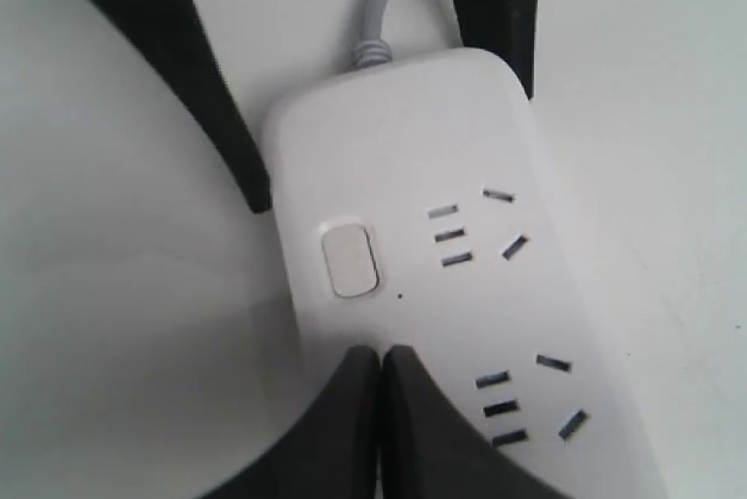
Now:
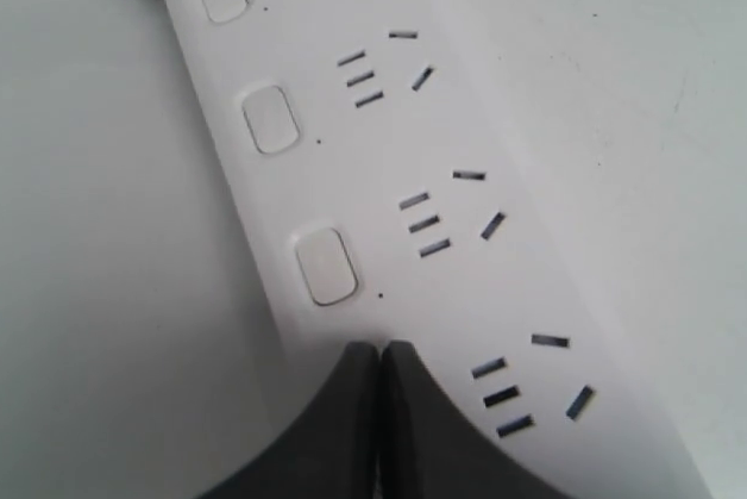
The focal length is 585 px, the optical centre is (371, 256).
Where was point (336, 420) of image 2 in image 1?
on the gripper
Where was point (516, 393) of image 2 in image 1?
moved
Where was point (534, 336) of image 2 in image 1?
moved
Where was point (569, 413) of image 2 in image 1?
moved
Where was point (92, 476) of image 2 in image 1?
out of view
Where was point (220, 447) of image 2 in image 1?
out of view
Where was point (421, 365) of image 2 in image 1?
on the gripper
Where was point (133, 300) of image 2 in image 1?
out of view
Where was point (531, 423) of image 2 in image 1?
moved
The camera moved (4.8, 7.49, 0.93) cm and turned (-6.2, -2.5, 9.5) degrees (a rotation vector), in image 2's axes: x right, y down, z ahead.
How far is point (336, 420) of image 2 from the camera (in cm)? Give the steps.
Match in image 1: it moves with the camera, so can't triangulate
Estimated depth ≈ 8.6 cm
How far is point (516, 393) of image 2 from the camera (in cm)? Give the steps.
Match in image 1: it moved, so can't triangulate
Estimated depth ≈ 11.6 cm
